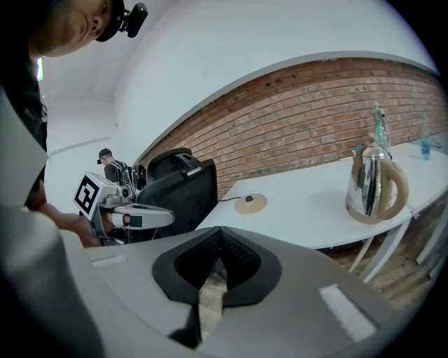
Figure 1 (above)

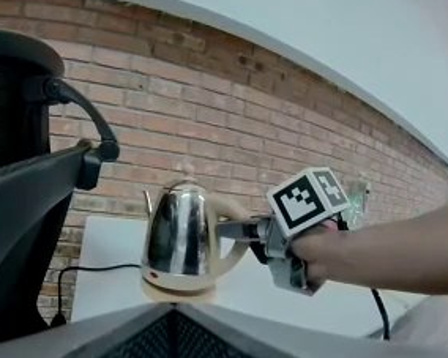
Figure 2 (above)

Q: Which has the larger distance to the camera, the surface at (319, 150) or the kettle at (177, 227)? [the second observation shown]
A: The surface at (319, 150).
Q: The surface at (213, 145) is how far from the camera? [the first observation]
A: 0.935 metres.
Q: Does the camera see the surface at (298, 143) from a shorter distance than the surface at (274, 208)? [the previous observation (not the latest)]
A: No.
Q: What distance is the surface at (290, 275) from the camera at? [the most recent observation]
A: 0.325 metres.
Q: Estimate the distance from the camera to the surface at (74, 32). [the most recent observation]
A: 0.575 metres.
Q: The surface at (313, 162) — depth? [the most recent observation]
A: 1.117 metres.
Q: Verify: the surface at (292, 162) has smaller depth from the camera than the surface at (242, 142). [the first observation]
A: Yes.
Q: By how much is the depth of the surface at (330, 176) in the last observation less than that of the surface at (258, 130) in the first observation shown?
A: 0.390 metres.
